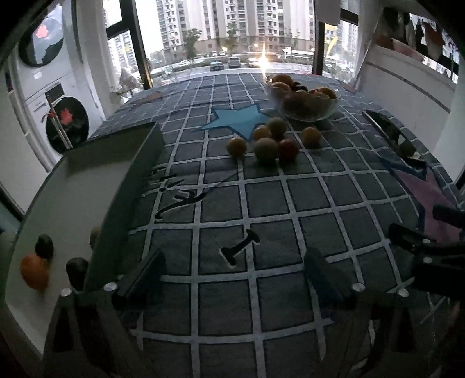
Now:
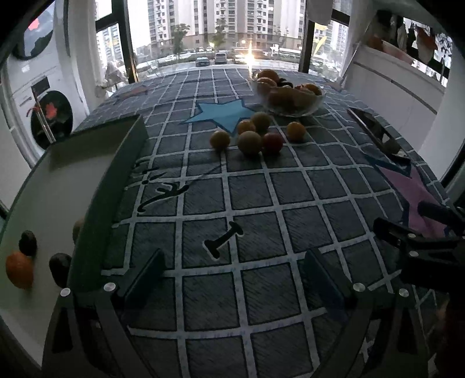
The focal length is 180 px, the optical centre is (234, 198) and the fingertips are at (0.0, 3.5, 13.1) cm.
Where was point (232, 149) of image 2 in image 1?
[249, 156]
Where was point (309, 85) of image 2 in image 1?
[324, 89]
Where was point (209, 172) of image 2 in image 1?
[226, 179]
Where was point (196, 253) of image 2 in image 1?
[213, 260]
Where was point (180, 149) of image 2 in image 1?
[197, 156]
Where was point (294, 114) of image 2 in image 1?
[309, 119]
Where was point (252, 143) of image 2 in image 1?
[268, 149]
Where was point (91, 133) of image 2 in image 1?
[107, 140]
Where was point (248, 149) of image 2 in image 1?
[264, 155]
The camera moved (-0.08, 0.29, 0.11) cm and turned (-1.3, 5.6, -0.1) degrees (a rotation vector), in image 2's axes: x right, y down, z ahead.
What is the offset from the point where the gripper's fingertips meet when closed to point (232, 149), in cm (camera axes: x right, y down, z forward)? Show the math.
Same point in image 1: (249, 156)
Lens distortion: small
Without the rotation = (249, 156) rotated by (1.3, -5.6, 0.1) degrees = (231, 152)
Shift in y = 152 - 149 = 3 px, too small to triangulate
Depth ≈ 19.1 cm
Right of the camera ≈ -0.2 cm
Down from the camera ≈ -5.4 cm
From the fingertips = (right, down, depth) - fingertips = (-0.2, -5.4, 19.1) - (0.0, 3.5, 13.1) = (-0.2, -8.9, 6.0) cm
Between the fingers? no
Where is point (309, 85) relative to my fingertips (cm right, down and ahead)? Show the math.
Same point in image 1: (324, 89)
Lens distortion: too large to triangulate
Depth ≈ 21.9 cm
Right of the camera ≈ 11.6 cm
Down from the camera ≈ -17.4 cm
From the fingertips = (right, down, depth) - fingertips = (11.6, -17.4, 21.9) - (0.0, 3.5, 13.1) = (11.6, -20.9, 8.8) cm
Between the fingers? no
